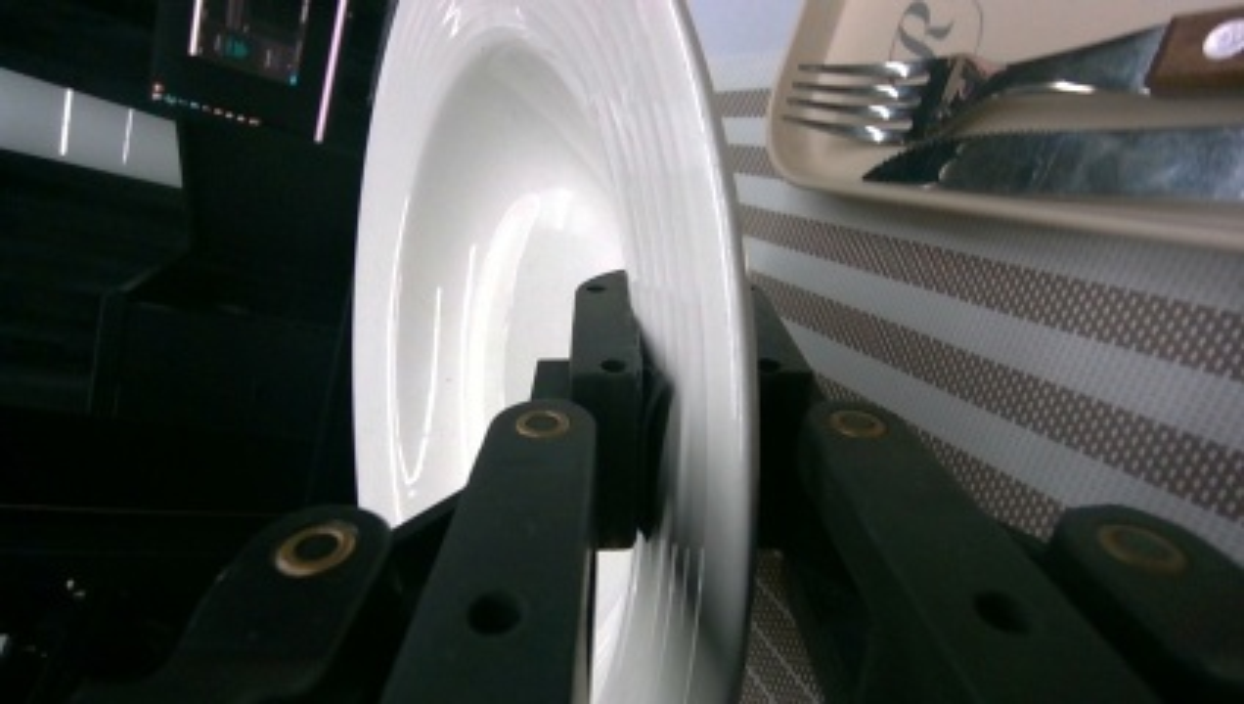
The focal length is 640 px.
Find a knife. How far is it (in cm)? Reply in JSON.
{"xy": [1172, 162], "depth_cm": 12.1}
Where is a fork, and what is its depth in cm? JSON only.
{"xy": [893, 101], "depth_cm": 18.7}
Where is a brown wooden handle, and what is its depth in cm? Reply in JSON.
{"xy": [1198, 63], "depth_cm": 10.8}
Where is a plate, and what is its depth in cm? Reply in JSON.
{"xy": [852, 30], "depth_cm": 20.8}
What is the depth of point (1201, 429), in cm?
11.4
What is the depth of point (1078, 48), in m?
0.13
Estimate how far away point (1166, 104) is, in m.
0.13
